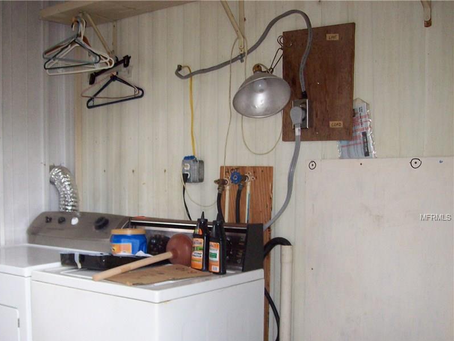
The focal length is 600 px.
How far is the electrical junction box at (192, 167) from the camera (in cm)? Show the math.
Endpoints: (192, 155), (192, 183)
True size ≈ 13.5 cm
Size in pixels = 183 - 155 = 28 px
Distance = focal length × true size / size in pixels = 600 × 13.5 / 28 = 289.3 cm
